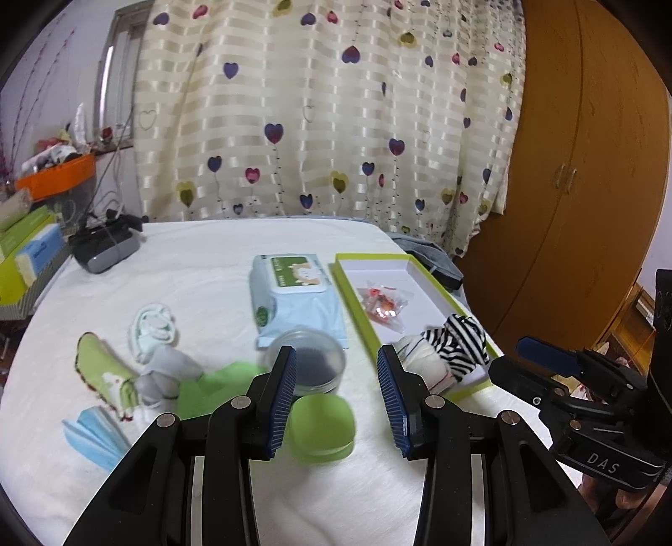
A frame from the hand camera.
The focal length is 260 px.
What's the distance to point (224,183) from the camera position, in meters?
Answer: About 0.64 m
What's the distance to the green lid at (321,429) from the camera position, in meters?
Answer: About 0.16 m
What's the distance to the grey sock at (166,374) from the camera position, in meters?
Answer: About 0.18 m
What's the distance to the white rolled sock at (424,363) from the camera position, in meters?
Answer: About 0.24 m
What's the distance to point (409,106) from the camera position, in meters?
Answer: About 0.71 m
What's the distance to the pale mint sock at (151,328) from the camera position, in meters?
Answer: About 0.22 m
